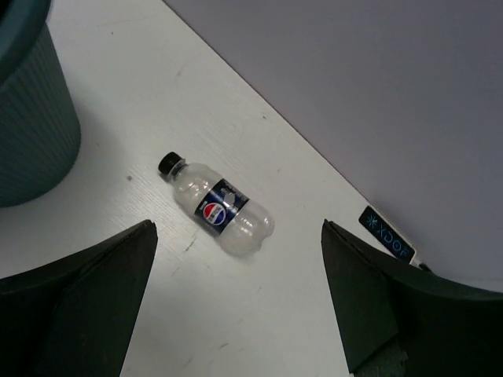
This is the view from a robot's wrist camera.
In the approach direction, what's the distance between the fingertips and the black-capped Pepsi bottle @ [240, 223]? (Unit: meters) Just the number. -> 0.114
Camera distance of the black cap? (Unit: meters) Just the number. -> 0.366
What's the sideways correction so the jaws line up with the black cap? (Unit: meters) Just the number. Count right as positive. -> -0.090
